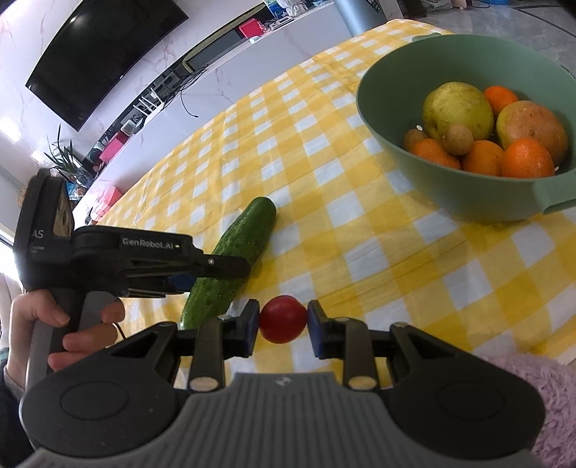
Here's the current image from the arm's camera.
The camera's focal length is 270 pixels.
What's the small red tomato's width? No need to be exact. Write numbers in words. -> three centimetres
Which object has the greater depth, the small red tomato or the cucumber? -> the cucumber
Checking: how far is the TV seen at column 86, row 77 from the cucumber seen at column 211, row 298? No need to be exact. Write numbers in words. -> two hundred five centimetres
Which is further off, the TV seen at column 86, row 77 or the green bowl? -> the TV
